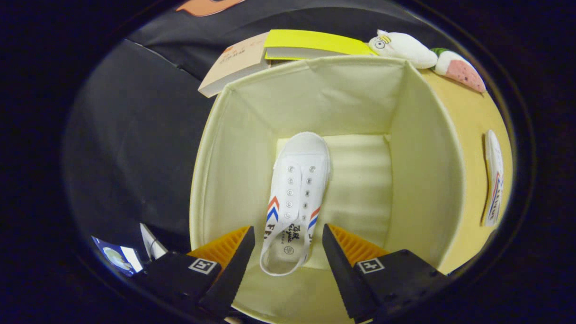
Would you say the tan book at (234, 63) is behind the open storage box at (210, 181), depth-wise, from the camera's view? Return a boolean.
True
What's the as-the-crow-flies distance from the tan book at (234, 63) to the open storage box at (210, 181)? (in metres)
I get 0.296 metres.
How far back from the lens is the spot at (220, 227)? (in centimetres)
It's roughly 13.0 centimetres from the lens.
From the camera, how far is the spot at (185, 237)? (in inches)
Somewhere near 23.8 inches.
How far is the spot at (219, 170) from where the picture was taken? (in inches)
I'd say 5.5 inches.
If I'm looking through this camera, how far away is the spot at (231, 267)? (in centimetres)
The spot at (231, 267) sits about 7.1 centimetres away.
